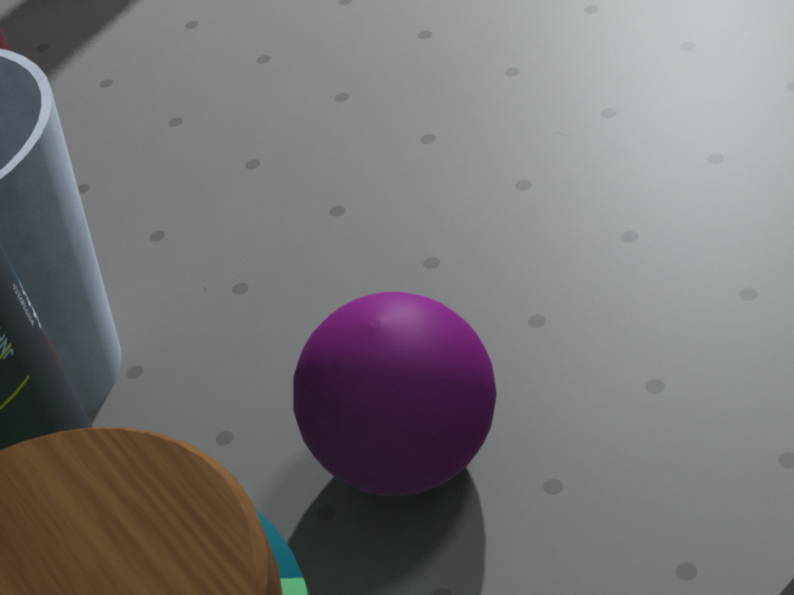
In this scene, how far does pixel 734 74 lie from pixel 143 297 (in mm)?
223

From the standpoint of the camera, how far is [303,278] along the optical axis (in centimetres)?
49.8

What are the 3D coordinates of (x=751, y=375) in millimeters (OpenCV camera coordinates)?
(103, 23, 434)

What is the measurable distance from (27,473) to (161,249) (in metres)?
0.26

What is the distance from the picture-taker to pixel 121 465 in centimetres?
26.9

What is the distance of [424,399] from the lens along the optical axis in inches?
15.27

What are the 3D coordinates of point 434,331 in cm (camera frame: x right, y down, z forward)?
(1.0, 0.9, 39.6)

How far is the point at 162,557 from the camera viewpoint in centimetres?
25.2

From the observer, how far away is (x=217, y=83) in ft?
1.92

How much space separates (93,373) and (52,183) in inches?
2.90

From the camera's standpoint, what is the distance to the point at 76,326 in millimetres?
447

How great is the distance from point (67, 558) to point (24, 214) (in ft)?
0.56

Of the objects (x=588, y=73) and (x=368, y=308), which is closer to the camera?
(x=368, y=308)

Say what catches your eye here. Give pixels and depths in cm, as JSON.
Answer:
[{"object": "ball", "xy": [394, 393], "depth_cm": 38.7}]

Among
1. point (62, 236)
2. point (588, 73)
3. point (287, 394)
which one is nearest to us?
point (62, 236)

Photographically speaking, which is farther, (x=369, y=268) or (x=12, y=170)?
(x=369, y=268)

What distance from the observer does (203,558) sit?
0.25m

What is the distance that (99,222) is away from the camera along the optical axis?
1.764 ft
